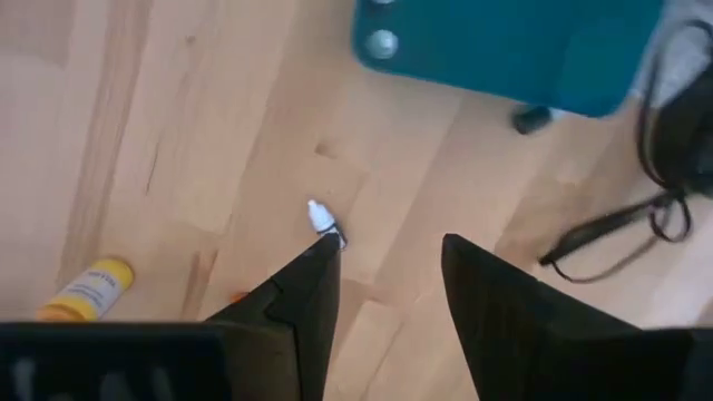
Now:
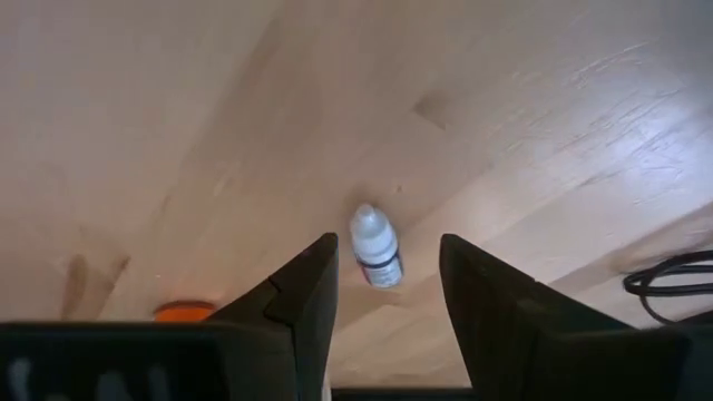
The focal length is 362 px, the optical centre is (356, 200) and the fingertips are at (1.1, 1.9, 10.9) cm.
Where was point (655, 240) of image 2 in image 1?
[531, 211]
